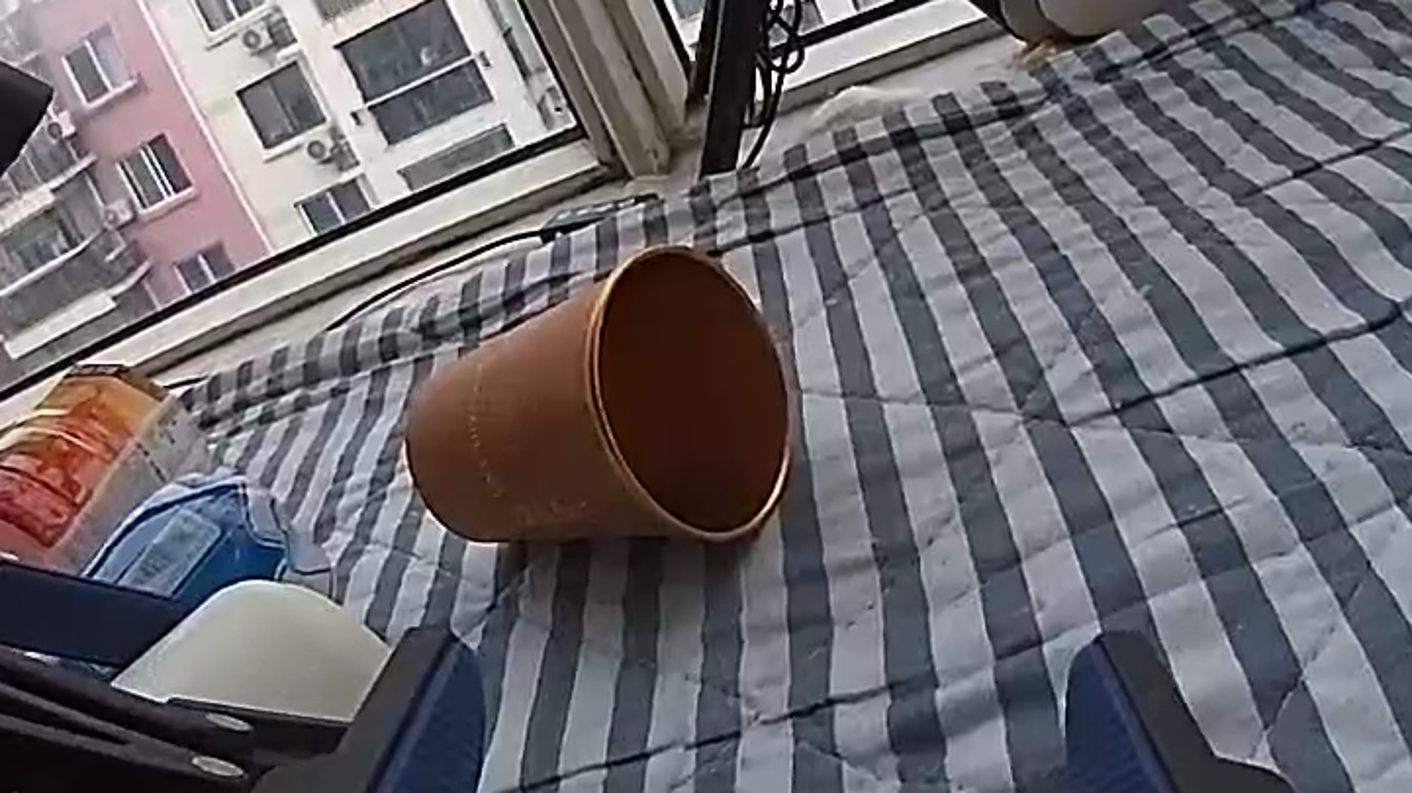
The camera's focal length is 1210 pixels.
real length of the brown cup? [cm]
9.9
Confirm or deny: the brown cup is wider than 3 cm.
Yes
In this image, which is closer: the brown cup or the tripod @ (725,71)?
brown cup
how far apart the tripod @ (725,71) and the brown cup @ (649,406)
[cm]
24.0
